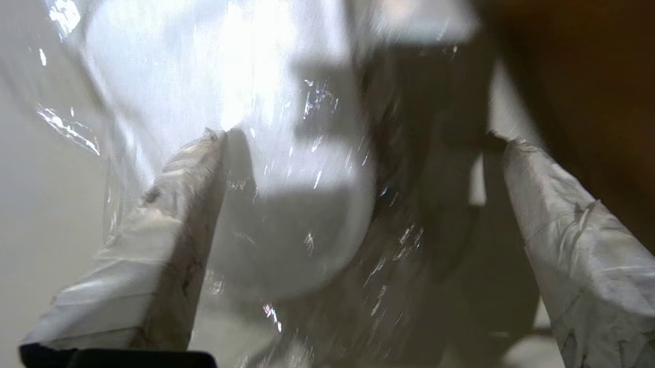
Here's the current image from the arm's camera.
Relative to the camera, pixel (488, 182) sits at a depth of 0.358 meters.
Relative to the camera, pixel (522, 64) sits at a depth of 0.323 meters.
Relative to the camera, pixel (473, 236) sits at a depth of 0.371 meters.
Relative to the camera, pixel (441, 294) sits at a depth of 0.388 meters.
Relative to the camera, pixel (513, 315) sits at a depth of 0.385 meters.
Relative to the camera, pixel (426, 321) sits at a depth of 0.395 meters.
